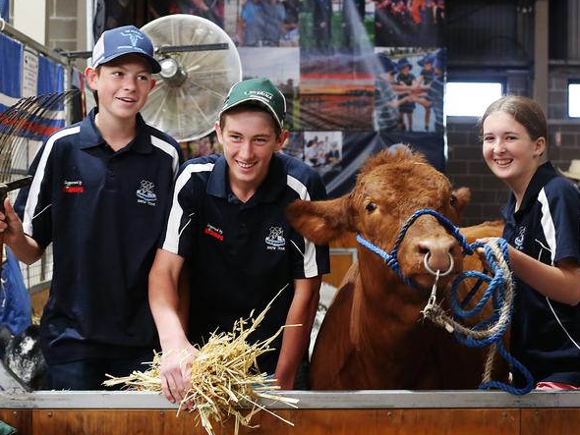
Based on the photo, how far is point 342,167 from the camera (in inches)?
412

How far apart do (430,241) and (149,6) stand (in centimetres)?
846

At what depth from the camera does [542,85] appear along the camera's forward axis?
45.0 ft

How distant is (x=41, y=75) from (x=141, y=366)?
10.4 ft

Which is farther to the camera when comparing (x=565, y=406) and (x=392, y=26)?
(x=392, y=26)

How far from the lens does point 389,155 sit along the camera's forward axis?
312 cm

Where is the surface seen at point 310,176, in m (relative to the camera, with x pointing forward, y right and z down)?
(3.23, 0.08, -0.16)

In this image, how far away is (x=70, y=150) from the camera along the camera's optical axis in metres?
3.16

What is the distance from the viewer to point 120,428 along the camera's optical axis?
93.1 inches

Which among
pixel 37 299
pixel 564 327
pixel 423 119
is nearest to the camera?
pixel 564 327

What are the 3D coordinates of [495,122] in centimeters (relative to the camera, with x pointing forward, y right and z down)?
(297, 75, -34)

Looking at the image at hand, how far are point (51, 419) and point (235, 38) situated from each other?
8575mm

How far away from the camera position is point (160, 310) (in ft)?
9.17

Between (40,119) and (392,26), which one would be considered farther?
(392,26)

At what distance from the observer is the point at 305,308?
3.02 m

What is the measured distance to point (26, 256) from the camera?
10.2 ft

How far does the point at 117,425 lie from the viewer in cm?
237

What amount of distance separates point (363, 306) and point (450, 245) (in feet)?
2.75

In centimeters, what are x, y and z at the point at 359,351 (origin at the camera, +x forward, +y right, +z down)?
(327, 28, 53)

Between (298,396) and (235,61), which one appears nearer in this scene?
(298,396)

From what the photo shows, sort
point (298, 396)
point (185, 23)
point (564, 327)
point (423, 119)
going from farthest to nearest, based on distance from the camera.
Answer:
point (423, 119) → point (185, 23) → point (564, 327) → point (298, 396)

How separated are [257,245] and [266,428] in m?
0.85

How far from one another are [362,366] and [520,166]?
1.01 meters
